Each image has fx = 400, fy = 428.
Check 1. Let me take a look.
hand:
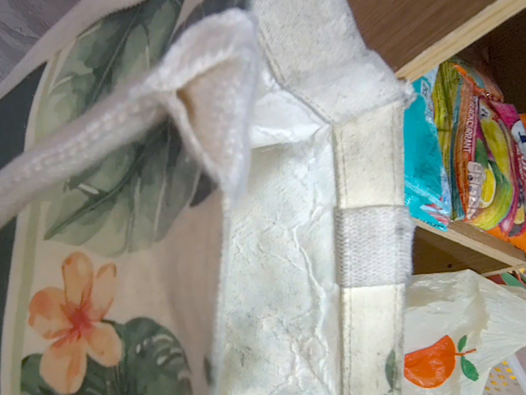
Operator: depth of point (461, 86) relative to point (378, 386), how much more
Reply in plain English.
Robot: Around 18.6 cm, I think.
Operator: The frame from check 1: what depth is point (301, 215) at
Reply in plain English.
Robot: Point (301, 215) sits about 17.8 cm away.
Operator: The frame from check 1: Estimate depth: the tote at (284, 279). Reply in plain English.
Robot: I'd say 17.9 cm.
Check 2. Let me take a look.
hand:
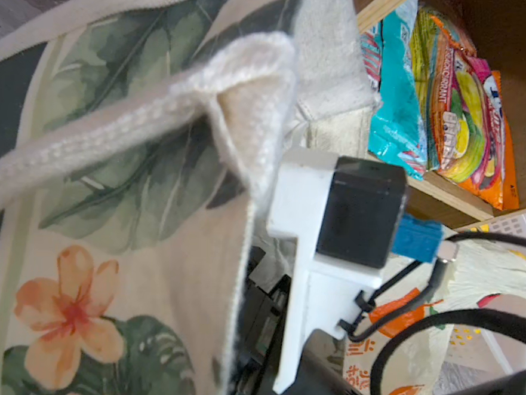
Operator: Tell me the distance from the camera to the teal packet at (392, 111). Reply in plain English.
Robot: Roughly 28.6 cm.
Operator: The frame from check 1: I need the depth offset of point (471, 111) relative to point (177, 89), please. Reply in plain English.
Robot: by 27.0 cm
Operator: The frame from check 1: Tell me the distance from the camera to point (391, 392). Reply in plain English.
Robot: Its depth is about 18.1 cm.
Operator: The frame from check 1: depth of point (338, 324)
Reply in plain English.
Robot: Looks like 18.3 cm.
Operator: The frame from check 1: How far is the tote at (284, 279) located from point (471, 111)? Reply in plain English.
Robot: Somewhere around 25.4 cm.
